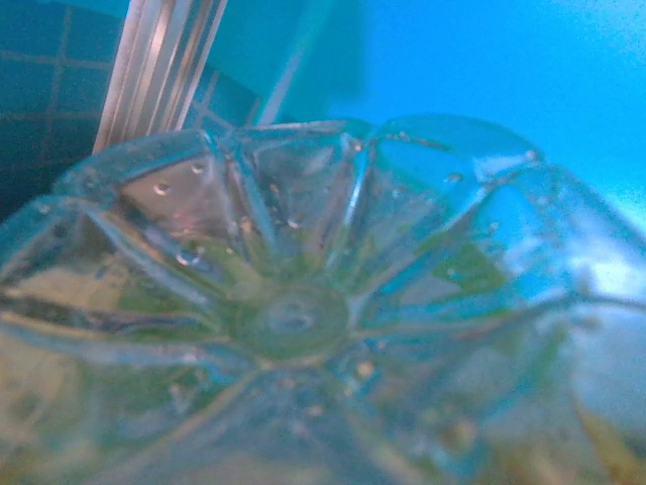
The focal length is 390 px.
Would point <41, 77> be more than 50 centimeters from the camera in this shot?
No

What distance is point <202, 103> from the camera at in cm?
29.4 centimeters

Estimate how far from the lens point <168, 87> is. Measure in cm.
28.2 centimeters

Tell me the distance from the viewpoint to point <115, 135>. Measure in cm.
28.7 centimeters

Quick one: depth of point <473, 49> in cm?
23.2 centimeters

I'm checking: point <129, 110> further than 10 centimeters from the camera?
Yes

